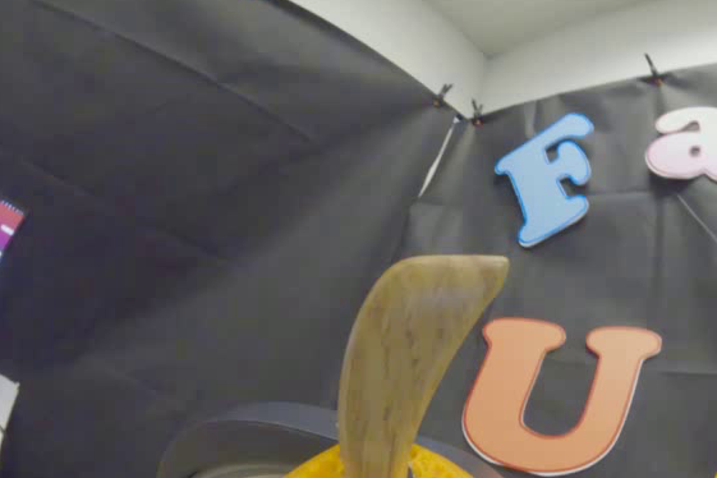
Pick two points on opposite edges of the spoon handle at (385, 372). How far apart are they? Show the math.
Real size ≈ 2.4 cm
Endpoints: (343, 353), (433, 394)
Size in pixels = √((433 - 343)² + (394 - 353)²) = 99 px
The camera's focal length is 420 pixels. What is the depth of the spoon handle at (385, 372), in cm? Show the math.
Depth = focal length × real size / size in pixels = 420 × 2.4 / 99 = 10.2 cm
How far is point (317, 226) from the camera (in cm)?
113.1
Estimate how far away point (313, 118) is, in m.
1.232
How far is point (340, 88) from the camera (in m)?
1.268
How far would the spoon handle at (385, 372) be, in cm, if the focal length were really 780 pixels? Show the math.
Depth = focal length × real size / size in pixels = 780 × 2.4 / 99 = 18.9 cm
